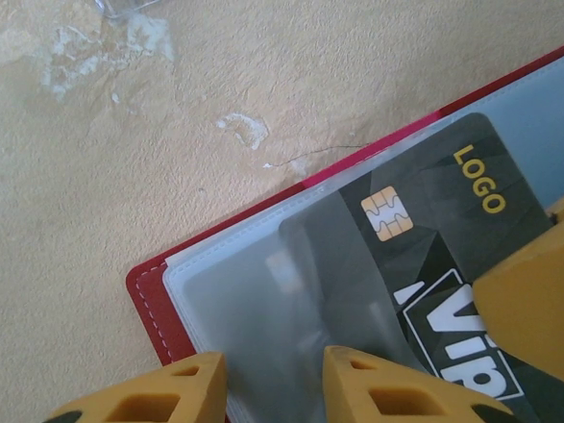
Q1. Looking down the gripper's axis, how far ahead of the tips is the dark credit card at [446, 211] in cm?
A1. approx. 0.7 cm

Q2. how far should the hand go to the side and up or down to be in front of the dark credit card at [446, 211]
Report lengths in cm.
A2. 3.9 cm to the right and 3.9 cm up

